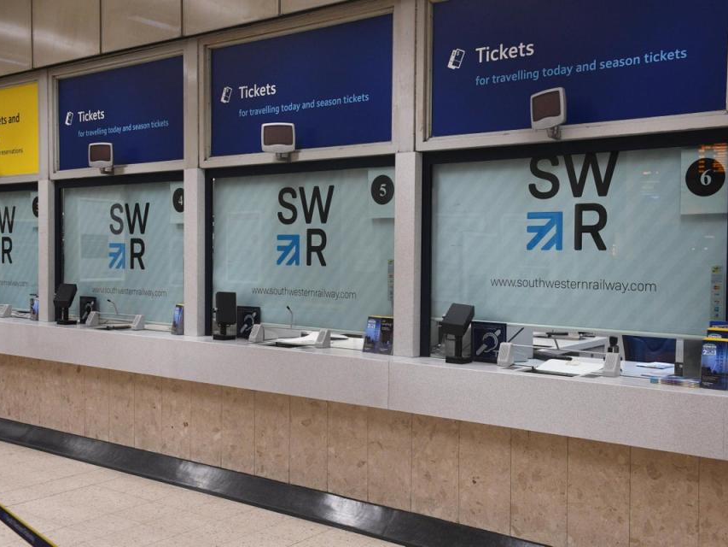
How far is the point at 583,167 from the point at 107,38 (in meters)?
3.92

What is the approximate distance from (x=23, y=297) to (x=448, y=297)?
4435mm

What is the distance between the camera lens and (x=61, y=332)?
575 cm

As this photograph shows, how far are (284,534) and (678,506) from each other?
7.05ft

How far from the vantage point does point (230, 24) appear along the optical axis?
4.90m

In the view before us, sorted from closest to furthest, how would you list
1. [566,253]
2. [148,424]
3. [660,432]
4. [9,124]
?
[660,432] < [566,253] < [148,424] < [9,124]

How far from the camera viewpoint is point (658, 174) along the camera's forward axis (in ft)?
12.0

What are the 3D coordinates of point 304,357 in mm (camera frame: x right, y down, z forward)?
(-373, 525, 4410)

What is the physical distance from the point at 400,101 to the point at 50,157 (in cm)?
358

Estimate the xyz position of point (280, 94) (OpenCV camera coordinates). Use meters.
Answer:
(-0.58, -1.25, 4.92)

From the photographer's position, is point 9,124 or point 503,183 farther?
point 9,124

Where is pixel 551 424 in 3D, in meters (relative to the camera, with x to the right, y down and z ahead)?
(0.93, 0.75, 3.55)

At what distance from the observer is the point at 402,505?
4.22 m

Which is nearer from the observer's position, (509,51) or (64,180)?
(509,51)

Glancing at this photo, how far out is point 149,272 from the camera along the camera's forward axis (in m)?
5.75

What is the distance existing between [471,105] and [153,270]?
9.84ft

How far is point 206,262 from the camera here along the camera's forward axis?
5.31 m

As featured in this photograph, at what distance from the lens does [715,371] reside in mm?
3283

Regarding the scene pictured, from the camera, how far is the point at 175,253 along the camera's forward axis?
18.3ft

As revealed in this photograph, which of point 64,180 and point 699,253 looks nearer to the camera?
point 699,253

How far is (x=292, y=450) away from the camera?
4.67 metres

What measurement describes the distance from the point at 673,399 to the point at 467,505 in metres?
1.34

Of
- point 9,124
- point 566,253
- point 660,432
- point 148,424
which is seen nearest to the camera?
point 660,432
